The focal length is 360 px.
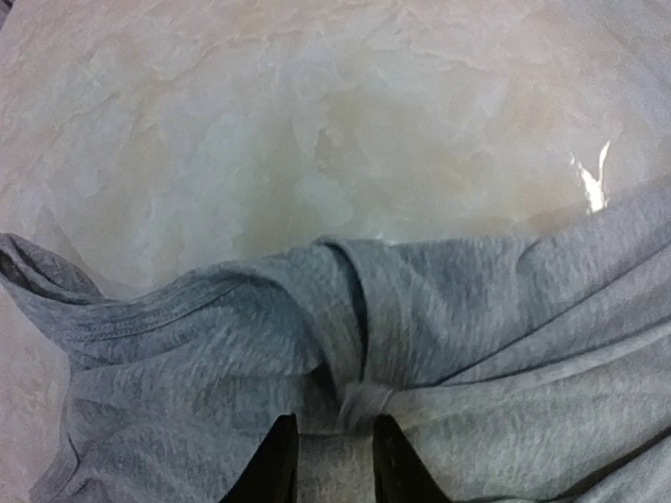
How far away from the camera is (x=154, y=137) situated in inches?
6.08

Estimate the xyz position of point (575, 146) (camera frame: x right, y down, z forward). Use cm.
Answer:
(10.7, -4.6, 13.2)

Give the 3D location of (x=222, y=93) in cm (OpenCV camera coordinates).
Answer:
(-5.3, -7.5, 15.4)

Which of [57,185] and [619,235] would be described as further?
[57,185]

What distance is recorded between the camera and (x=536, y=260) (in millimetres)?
115

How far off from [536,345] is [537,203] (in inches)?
2.22

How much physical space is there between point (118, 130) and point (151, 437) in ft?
0.494

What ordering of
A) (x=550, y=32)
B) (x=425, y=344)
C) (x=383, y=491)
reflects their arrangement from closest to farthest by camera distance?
(x=383, y=491) → (x=425, y=344) → (x=550, y=32)

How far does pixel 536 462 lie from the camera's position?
0.108m

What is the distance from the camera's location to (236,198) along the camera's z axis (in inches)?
5.65

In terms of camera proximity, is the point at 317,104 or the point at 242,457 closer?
the point at 242,457

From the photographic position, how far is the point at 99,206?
15.2 centimetres

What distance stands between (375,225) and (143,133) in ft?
0.403

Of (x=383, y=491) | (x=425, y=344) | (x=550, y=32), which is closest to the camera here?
(x=383, y=491)

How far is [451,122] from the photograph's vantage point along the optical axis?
13.9 cm

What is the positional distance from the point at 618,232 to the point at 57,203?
0.268 m

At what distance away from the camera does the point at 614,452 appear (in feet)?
0.336

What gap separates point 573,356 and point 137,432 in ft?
0.590

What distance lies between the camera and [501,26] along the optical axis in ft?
0.479

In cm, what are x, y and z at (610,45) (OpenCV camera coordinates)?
(15.5, -11.5, 13.9)

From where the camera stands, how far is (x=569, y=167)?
13.1 cm

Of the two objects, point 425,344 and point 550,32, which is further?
point 550,32

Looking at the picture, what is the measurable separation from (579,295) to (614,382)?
0.132 feet
